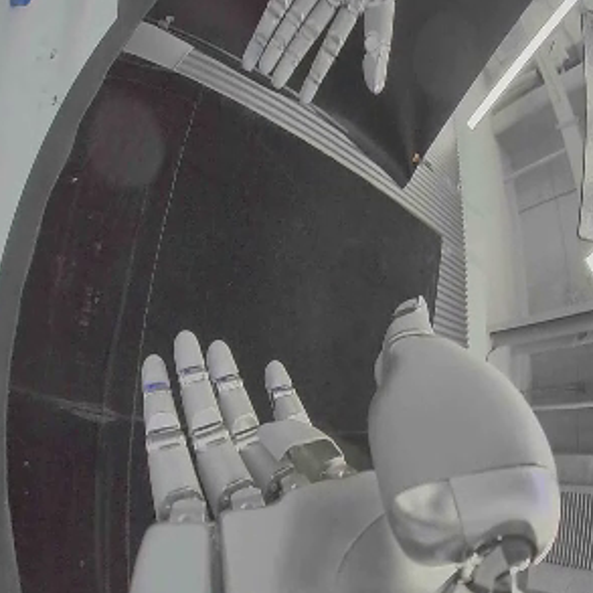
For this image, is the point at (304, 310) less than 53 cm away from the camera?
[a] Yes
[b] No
[b]
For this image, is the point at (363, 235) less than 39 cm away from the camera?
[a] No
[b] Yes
[a]
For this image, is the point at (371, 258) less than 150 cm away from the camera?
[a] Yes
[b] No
[a]
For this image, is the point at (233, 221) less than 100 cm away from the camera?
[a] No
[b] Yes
[b]
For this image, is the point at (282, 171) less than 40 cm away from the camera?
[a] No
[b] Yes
[a]
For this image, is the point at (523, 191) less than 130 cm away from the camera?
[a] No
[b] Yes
[a]
